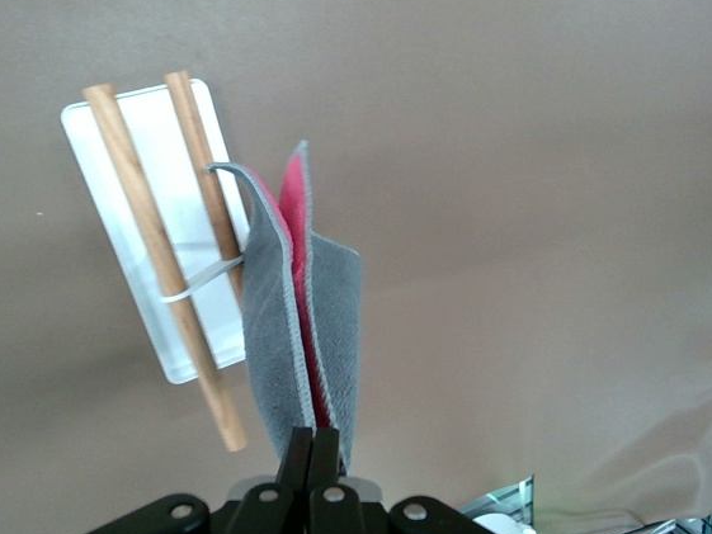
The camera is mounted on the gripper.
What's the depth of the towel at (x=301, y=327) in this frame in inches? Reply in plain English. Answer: The depth is 7.6 inches.
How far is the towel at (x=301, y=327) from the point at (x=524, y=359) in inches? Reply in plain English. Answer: I'd say 18.8 inches.
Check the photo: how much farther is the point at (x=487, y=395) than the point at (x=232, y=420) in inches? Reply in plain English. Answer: Close to 10.8 inches.
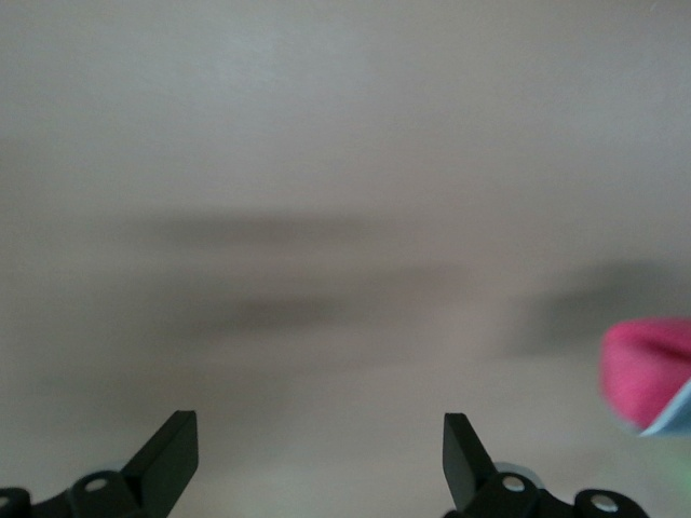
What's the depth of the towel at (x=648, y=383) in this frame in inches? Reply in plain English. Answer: The depth is 14.8 inches.
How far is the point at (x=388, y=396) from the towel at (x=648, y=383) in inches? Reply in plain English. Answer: I'd say 10.9 inches.
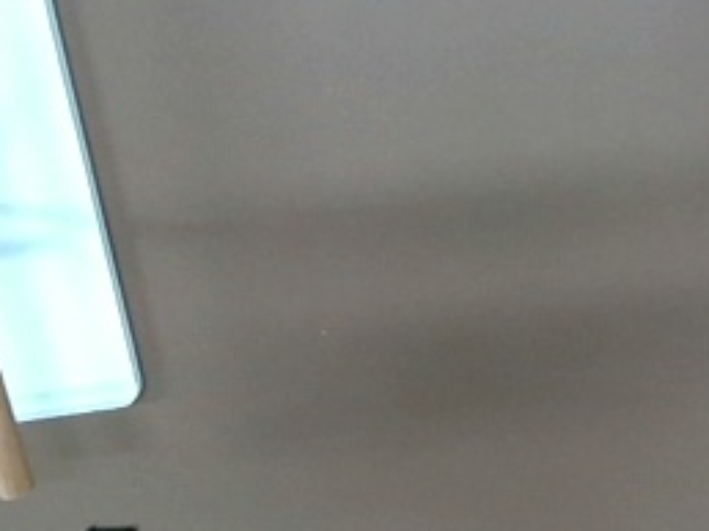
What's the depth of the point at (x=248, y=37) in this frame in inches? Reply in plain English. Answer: The depth is 21.0 inches.
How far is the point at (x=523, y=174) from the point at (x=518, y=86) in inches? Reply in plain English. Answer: I'd say 1.8 inches.
